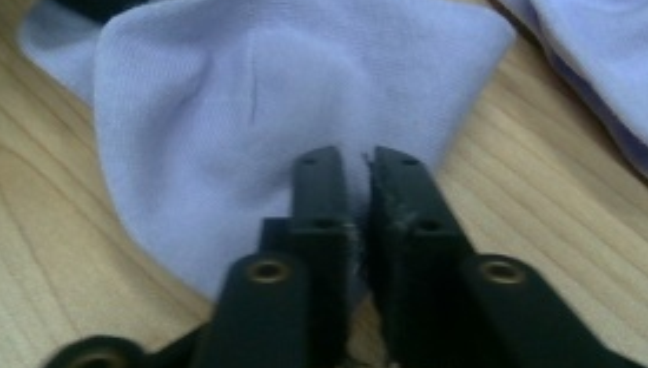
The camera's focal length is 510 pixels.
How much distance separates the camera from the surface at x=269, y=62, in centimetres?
10.3 centimetres

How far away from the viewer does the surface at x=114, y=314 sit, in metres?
0.103 metres

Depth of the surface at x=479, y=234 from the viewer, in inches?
4.7 inches

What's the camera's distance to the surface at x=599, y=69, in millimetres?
122 millimetres

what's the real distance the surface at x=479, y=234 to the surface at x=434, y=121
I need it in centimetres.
3.4 centimetres

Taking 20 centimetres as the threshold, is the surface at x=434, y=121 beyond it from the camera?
No

